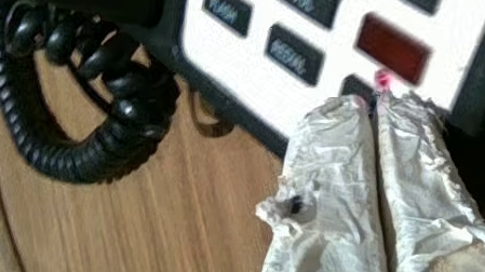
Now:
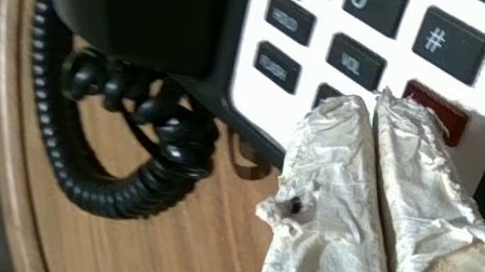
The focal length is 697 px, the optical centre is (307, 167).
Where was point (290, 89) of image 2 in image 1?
[241, 32]
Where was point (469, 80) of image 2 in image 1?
[429, 10]
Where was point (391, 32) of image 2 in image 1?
out of view
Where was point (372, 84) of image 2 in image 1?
[325, 21]
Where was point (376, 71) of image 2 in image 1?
[329, 6]
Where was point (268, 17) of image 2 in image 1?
out of view
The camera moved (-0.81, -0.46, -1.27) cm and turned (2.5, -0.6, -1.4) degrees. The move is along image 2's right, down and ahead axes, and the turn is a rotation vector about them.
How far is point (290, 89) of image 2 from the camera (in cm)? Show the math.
In image 1: (241, 32)
Lens distortion: small
With the camera's turn undone = (241, 32) rotated by (-2.5, 0.6, 1.4) degrees = (252, 62)
Shift in x = 252 - 290 = -38 px
Pixels from centre = 252 - 307 = -55 px
Depth = (focal length × move right - pixels from centre × move ahead) / shift = (697 × (-0.81) - (-55) × (-1.27)) / (-38) = (-564.57 - 69.85) / (-38) = -634.42 / (-38) = 16.7 cm
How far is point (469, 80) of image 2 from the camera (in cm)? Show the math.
In image 1: (429, 10)
Lens distortion: small
With the camera's turn undone = (429, 10) rotated by (-2.5, 0.6, 1.4) degrees = (439, 44)
Shift in y = 44 - 80 = -36 px
Pixels from centre = 44 - 167 = -123 px
Depth = (focal length × move down - pixels from centre × move ahead) / shift = (697 × (-0.46) - (-123) × (-1.27)) / (-36) = (-320.62 - 156.21) / (-36) = -476.83 / (-36) = 13.2 cm
